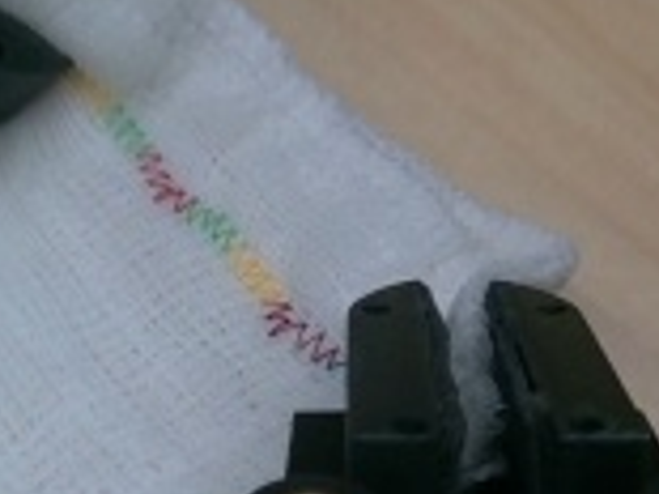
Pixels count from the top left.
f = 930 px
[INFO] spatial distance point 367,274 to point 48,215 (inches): 2
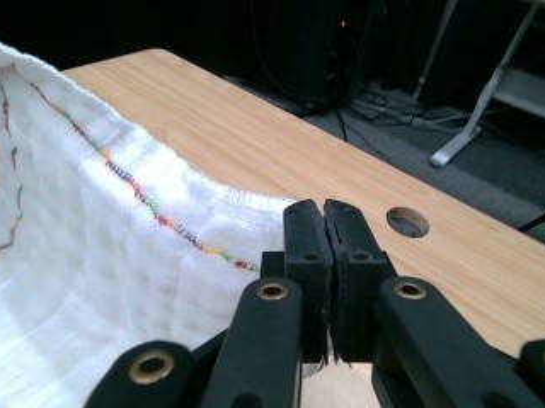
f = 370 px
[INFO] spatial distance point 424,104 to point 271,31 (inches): 39
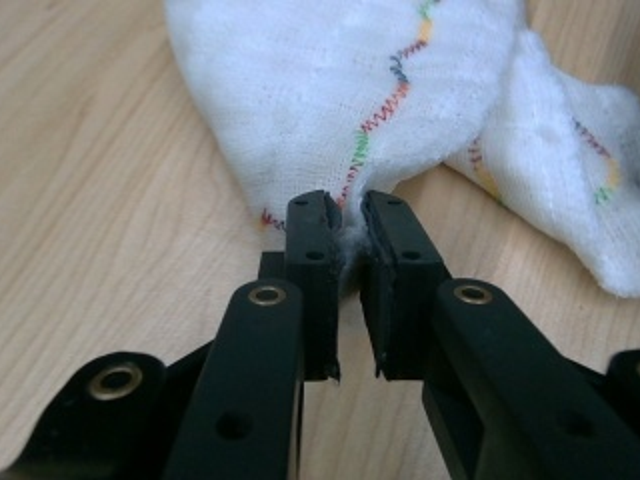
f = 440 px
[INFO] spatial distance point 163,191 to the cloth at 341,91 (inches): 3
